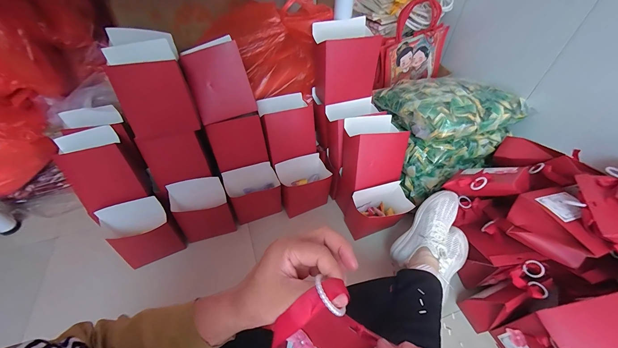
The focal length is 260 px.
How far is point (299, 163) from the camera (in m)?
0.772
